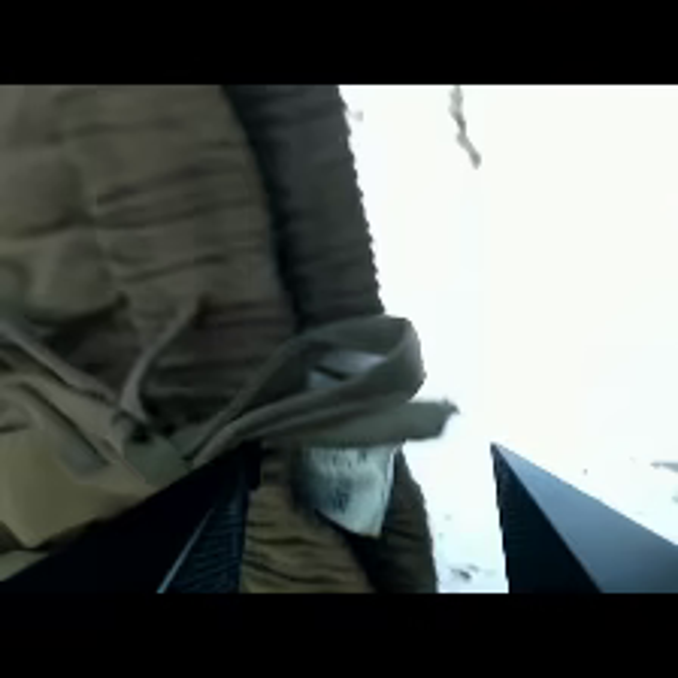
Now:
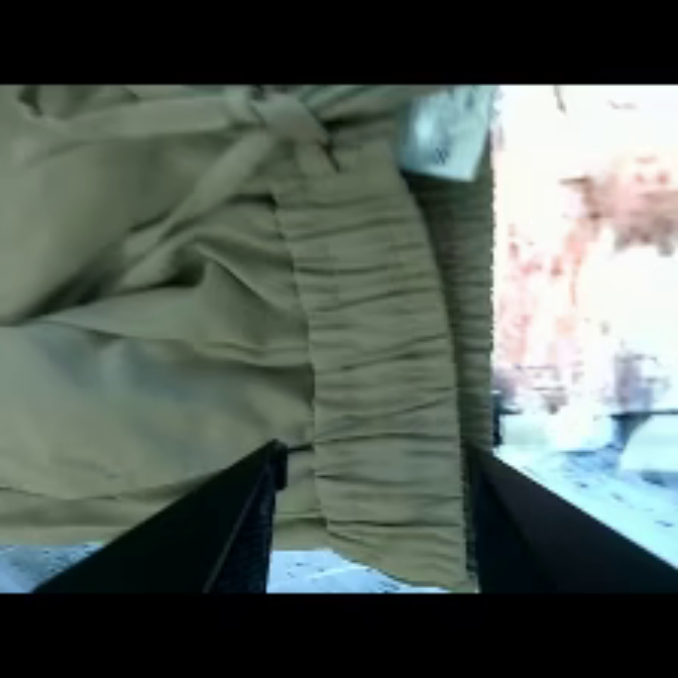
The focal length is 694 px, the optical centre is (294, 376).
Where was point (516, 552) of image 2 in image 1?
on the gripper
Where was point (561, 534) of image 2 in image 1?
on the gripper
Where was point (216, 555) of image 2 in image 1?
on the gripper
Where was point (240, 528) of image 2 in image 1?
on the gripper
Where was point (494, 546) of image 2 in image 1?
on the gripper
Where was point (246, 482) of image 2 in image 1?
on the gripper
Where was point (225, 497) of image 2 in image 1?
on the gripper
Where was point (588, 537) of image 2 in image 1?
on the gripper
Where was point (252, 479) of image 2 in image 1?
on the gripper
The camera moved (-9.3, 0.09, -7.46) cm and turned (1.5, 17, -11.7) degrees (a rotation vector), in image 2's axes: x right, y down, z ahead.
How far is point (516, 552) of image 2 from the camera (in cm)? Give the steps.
Same point in image 1: it moves with the camera, so can't triangulate
Estimated depth ≈ 12.7 cm
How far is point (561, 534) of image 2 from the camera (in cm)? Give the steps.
Same point in image 1: it moves with the camera, so can't triangulate
Estimated depth ≈ 11.7 cm
